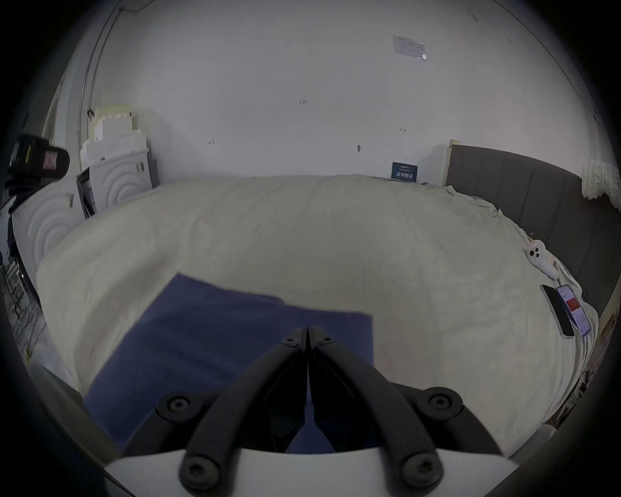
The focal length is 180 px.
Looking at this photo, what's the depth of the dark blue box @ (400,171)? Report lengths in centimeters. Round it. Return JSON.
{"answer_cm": 102}
